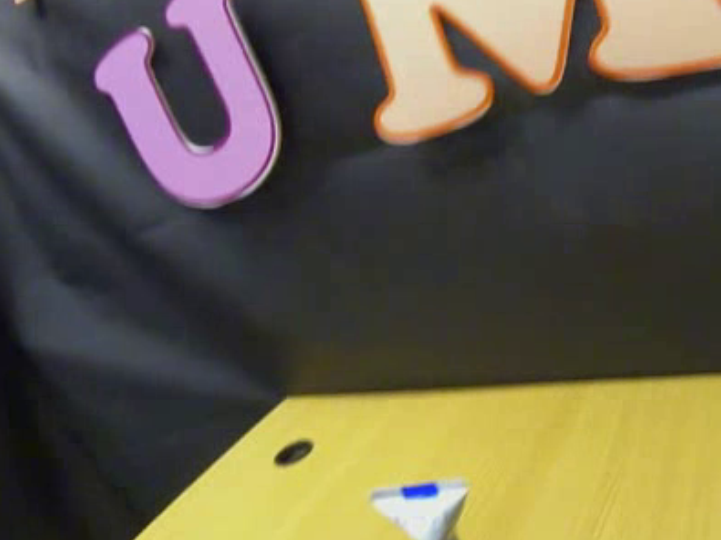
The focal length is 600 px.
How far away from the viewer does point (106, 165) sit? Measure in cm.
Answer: 67.4 cm
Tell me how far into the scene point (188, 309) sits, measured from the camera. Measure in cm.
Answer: 72.8 cm
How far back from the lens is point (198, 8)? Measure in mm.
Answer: 599 mm
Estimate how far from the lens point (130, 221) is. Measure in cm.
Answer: 69.8 cm
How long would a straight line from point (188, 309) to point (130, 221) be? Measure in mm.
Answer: 149 mm
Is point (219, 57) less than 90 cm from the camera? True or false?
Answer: true
